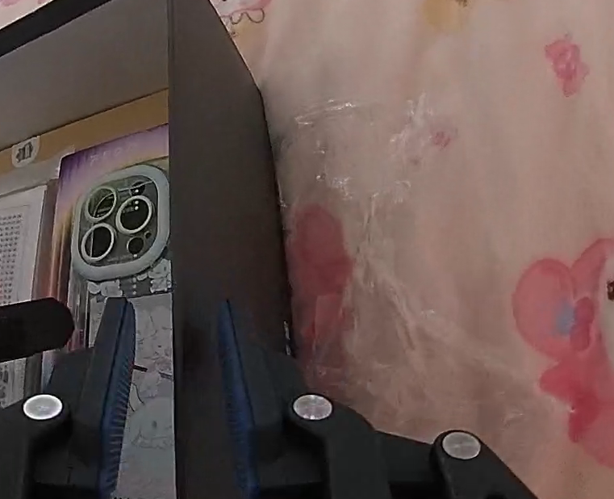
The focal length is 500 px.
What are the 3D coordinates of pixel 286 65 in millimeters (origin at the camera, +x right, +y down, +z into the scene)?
(-8, -98, 257)

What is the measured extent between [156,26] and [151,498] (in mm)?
212

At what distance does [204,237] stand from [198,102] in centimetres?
5.1

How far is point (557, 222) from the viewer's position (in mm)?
172

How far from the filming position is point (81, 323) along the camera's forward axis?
191 millimetres

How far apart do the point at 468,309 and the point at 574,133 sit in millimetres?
81

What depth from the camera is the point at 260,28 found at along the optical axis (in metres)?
0.27

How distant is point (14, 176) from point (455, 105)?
0.25 meters

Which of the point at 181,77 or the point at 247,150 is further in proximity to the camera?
the point at 247,150

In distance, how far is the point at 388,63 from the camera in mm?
234

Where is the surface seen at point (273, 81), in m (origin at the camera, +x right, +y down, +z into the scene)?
(-0.016, -0.089, 0.256)

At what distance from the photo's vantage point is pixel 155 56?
9.39 inches

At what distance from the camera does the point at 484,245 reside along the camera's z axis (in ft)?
0.60

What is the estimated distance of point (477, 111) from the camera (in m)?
0.20

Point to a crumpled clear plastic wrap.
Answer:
(376,245)

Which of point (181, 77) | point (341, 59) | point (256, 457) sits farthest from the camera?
point (341, 59)

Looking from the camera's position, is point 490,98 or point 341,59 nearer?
point 490,98

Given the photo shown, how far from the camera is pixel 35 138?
277 mm
